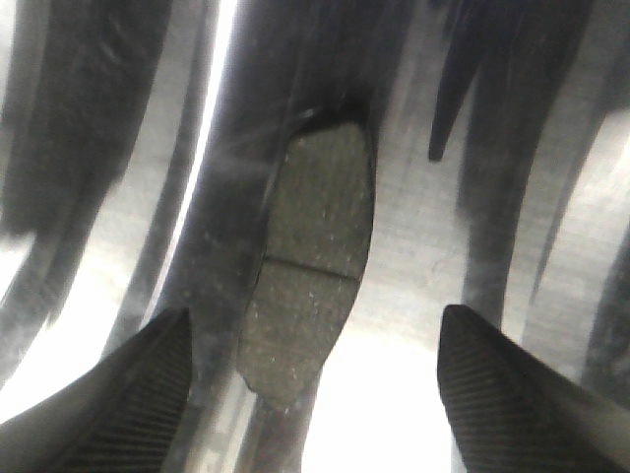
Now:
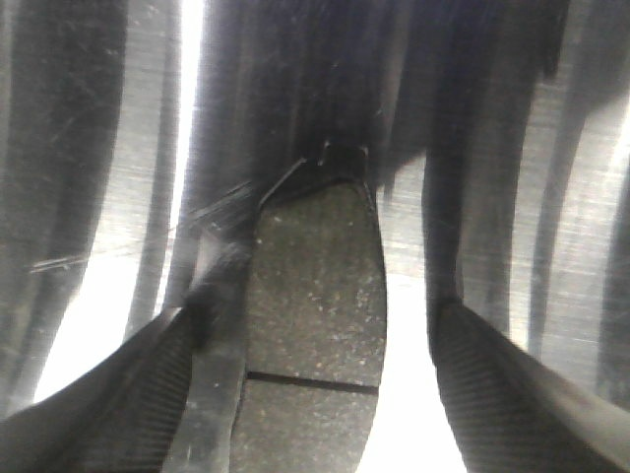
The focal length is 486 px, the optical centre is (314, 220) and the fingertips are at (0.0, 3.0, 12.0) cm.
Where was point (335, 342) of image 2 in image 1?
[331, 240]
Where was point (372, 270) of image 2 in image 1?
[364, 189]
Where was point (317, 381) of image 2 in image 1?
[314, 269]
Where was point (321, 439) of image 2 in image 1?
[312, 315]
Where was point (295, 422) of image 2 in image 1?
[295, 299]
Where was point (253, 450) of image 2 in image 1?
[261, 318]
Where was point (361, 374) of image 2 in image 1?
[347, 267]
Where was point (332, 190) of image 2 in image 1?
[343, 127]
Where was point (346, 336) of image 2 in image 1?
[339, 237]
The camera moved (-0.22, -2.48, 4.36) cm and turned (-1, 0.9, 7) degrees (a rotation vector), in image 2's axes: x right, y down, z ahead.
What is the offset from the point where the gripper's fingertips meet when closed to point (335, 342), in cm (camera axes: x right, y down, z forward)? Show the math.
In image 1: (331, 240)
Lens distortion: small
Without the rotation = (331, 240) rotated by (1, -0.9, -7) degrees = (325, 230)
Shift in y = 230 − 342 = -112 px
Pixels from centre = 230 − 220 = 10 px
Depth = (focal length × move down − pixels from centre × move ahead) / shift = (486 × (-2.48) − 10 × 4.36) / (-112) = (-1205.28 − 43.6) / (-112) = -1248.88 / (-112) = 11.2 cm
Right of the camera = (x − centre x) × depth / focal length = (335 − 314) × 11.2 / 486 = 0.5 cm
Down from the camera = (y − centre y) × depth / focal length = (342 − 220) × 11.2 / 486 = 2.8 cm
From the fingertips = (right, down, depth) − fingertips = (0.5, 2.8, 11.2) − (0.0, 3.0, 12.0) = (0.5, -0.2, -0.8) cm
Between the fingers? yes
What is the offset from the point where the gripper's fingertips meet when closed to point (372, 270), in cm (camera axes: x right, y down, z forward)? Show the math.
In image 1: (364, 189)
Lens distortion: small
Without the rotation = (364, 189) rotated by (1, -0.9, -7) degrees = (352, 175)
Shift in y = 175 − 270 = -95 px
Pixels from centre = 175 − 220 = -45 px
Depth = (focal length × move down − pixels from centre × move ahead) / shift = (486 × (-2.48) − (-45) × 4.36) / (-95) = (-1205.28 − (-196.2)) / (-95) = -1009.08 / (-95) = 10.6 cm
Right of the camera = (x − centre x) × depth / focal length = (372 − 314) × 10.6 / 486 = 1.3 cm
Down from the camera = (y − centre y) × depth / focal length = (270 − 220) × 10.6 / 486 = 1.1 cm
From the fingertips = (right, down, depth) − fingertips = (1.3, 1.1, 10.6) − (0.0, 3.0, 12.0) = (1.3, -1.9, -1.4) cm
Between the fingers? no
